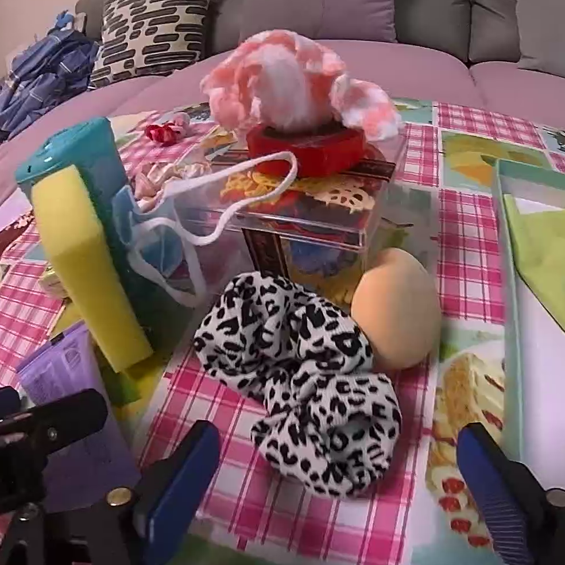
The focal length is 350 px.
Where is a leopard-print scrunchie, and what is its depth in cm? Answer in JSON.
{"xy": [279, 344], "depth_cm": 13.5}
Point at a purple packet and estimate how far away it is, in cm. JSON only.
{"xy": [97, 463], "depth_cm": 12.5}
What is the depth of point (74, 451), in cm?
12.3
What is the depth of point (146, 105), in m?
0.487
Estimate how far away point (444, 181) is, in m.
0.252
